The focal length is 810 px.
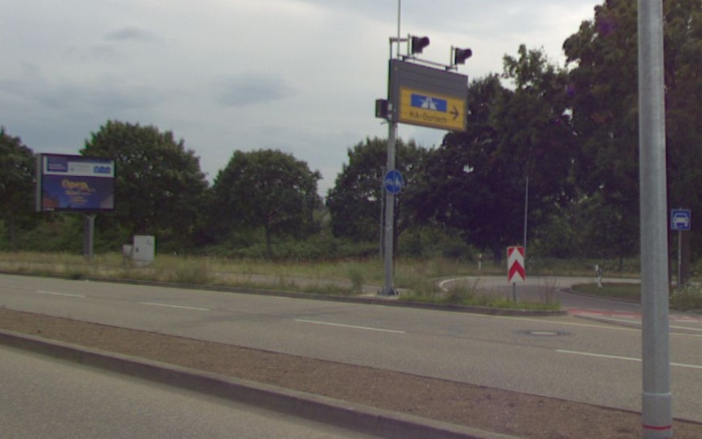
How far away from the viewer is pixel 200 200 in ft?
259

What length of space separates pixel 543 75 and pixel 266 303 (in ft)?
52.6

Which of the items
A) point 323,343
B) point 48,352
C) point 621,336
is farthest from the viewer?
point 621,336

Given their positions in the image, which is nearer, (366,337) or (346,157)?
(366,337)

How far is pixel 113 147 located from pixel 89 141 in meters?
2.13

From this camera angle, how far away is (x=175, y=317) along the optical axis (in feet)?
56.8

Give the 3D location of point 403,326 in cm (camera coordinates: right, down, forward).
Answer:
(101, 192, 1509)

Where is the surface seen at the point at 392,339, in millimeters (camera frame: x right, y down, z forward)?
(683, 1828, 12906)

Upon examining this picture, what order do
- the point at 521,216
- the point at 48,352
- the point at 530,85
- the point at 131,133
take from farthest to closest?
the point at 131,133 > the point at 521,216 > the point at 530,85 > the point at 48,352

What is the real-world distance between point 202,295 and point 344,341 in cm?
1378

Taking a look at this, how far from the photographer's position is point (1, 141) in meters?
78.8

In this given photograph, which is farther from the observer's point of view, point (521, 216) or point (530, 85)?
point (521, 216)

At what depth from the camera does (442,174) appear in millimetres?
59529

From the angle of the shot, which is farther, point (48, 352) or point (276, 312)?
point (276, 312)

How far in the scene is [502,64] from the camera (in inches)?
1342

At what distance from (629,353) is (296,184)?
69.6 m

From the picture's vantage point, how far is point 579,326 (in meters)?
15.1

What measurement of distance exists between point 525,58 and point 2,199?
64.6 metres

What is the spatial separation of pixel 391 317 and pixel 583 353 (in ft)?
22.7

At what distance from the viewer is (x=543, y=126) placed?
103 ft

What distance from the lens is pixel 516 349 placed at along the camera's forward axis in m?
11.4

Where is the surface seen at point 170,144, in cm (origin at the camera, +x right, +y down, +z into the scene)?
(-1571, -662, 7691)

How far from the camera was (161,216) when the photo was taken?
7564 cm
